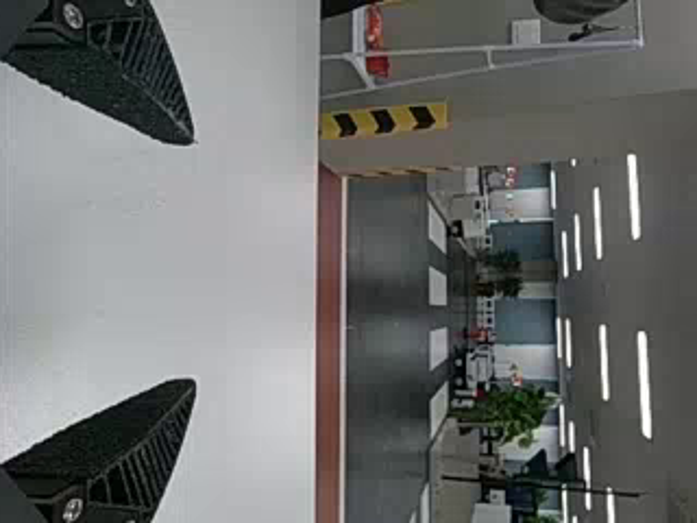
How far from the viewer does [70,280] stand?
0.907ft

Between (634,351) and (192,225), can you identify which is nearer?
(192,225)

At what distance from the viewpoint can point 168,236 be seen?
35.4 centimetres

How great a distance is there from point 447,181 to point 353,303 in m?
3.943

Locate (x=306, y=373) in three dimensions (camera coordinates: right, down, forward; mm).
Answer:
(-50, 134, 570)

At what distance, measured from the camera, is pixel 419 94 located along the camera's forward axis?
221.4 centimetres

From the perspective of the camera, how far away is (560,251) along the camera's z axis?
927.5 cm

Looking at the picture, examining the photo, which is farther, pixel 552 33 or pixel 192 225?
pixel 552 33

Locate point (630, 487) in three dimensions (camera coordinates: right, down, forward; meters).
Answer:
(3.868, 3.095, 6.186)

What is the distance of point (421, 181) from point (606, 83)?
425.1 centimetres

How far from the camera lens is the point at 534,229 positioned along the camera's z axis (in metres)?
9.481

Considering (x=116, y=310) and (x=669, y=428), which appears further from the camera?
(x=669, y=428)

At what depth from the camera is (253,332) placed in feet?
1.520

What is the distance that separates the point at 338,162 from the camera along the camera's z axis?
282.4 centimetres

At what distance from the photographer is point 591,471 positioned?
8.788 m

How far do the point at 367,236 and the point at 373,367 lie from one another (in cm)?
105.1

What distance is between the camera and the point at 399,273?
4.800m

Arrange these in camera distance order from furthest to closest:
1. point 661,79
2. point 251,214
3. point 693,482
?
point 693,482
point 661,79
point 251,214

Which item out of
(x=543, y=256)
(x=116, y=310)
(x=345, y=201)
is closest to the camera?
(x=116, y=310)

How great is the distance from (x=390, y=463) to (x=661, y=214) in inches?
151.59

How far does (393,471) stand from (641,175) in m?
4.532

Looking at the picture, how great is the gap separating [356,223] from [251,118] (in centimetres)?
300.2

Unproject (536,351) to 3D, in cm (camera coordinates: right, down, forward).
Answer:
(381.7, 182.8, 931.3)
